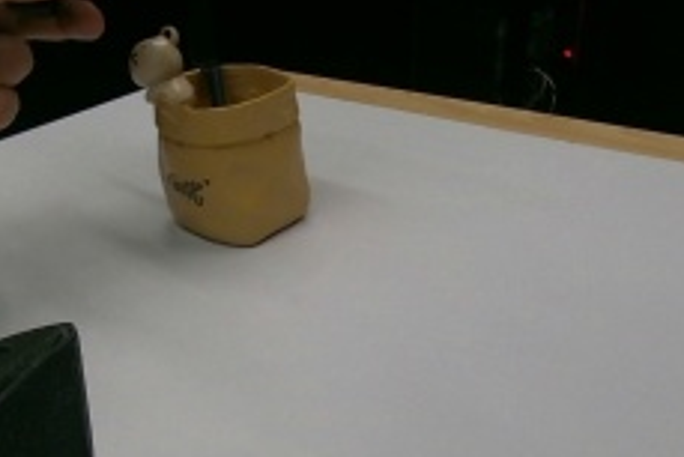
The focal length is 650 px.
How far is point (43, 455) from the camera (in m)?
0.08
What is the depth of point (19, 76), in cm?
29.1
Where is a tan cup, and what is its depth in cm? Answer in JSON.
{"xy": [231, 150], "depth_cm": 32.0}
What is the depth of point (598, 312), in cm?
27.8
